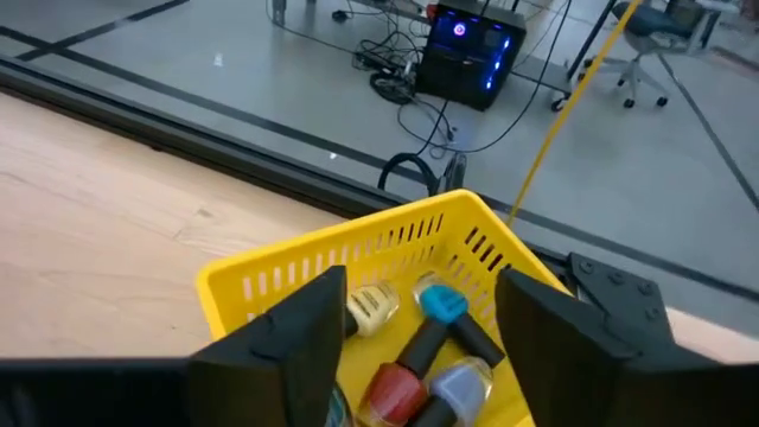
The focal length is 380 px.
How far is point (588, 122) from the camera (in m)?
2.455
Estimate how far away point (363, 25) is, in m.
2.758
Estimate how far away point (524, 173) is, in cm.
190.0
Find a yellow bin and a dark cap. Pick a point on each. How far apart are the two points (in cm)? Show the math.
Yellow bin: pixel (441, 235), depth ≈ 23.0 cm
Dark cap: pixel (418, 356), depth ≈ 18.8 cm
Offset in the image plane ≈ 6.0 cm
Depth offset = 23.0 - 18.8 = 4.2 cm
Total distance = √(offset in the image plane² + depth offset²) = √(6.0² + 4.2²) = 7.3 cm
